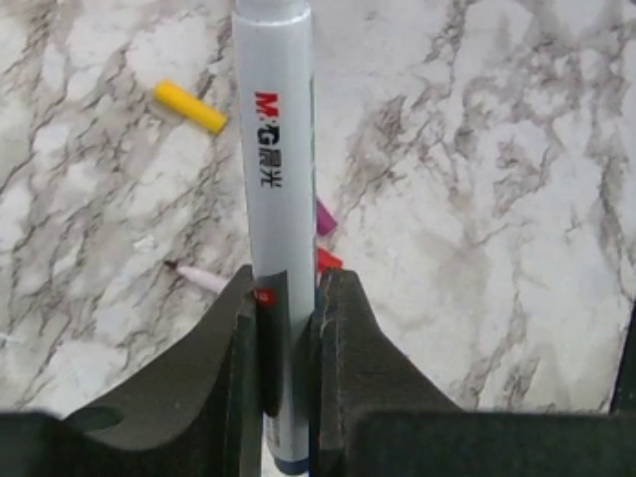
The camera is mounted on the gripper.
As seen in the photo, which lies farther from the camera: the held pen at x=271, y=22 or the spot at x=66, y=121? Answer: Farther: the spot at x=66, y=121
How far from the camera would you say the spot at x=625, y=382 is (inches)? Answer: It's roughly 17.6 in from the lens.
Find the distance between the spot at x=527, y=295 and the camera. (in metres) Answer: The depth is 0.443 m.
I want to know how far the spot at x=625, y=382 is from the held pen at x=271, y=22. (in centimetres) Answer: roughly 42.4 cm
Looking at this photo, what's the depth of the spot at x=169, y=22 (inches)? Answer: It's about 16.5 in away.
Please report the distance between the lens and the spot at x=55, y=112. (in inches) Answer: 14.4 in from the camera.
